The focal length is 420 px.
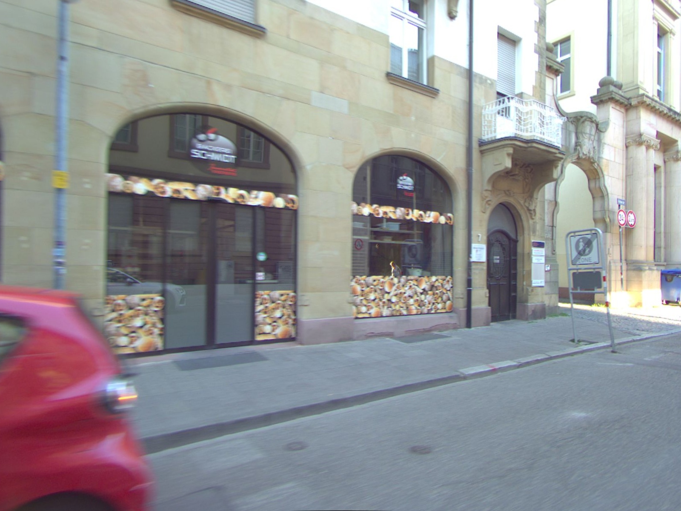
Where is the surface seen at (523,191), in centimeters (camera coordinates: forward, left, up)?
(1114, -489, 164)

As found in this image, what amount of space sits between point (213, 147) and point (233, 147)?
1.01 ft

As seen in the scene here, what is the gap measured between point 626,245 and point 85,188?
55.1 feet

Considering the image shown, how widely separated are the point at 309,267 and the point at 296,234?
602mm

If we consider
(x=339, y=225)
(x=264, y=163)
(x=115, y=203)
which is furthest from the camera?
(x=115, y=203)

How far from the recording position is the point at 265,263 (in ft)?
52.6

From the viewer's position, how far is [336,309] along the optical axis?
7.71m

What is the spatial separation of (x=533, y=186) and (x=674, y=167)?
35.0 feet

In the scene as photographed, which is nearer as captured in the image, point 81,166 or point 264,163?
point 81,166

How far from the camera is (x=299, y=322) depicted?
7.34m

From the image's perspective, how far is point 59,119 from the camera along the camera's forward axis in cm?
517

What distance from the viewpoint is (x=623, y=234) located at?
15.3 metres

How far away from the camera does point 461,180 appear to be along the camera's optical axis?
9714mm

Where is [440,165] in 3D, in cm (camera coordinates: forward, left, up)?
(936, -224, 194)

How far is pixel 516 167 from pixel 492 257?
2373 mm

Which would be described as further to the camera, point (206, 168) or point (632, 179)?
point (632, 179)

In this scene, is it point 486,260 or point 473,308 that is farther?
point 486,260

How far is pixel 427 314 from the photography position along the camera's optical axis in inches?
357

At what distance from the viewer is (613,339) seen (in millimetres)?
8683

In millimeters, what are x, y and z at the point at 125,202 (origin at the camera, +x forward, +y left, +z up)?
(14536, 7404, 1735)

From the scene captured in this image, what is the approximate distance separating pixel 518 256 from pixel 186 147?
881 cm

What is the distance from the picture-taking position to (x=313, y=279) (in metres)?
7.46

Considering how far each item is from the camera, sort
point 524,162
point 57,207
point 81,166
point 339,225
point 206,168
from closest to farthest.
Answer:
1. point 57,207
2. point 81,166
3. point 206,168
4. point 339,225
5. point 524,162
